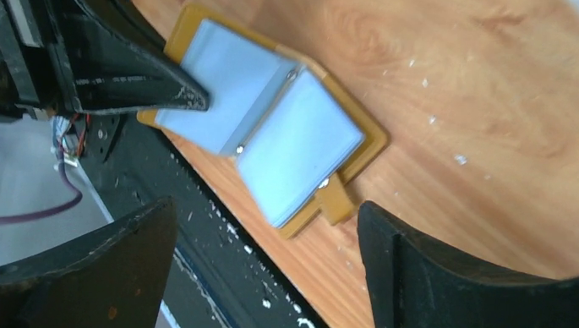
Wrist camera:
So how much further back is pixel (220, 104) than pixel (532, 272), then? I need it in centimeters. 7.0 centimetres
Distance of pixel (159, 136) from the lens? I need it in centimeters. 35.0 centimetres
distance camera pixel (309, 1)
I need it in centimeters. 24.8 centimetres
How far does pixel (478, 108) lie from the point of view of this shot? I need it in centimeters. 18.9 centimetres
Estimate, in the real 3D scene, the distance from pixel (532, 272) to pixel (159, 136). I need it in centimeters. 30.9 centimetres
Estimate the camera's range to pixel (418, 325). I need it in centimeters. 8.1 centimetres
Compute the depth of pixel (356, 139) in camera coordinates. I need it in centimeters. 21.4 centimetres
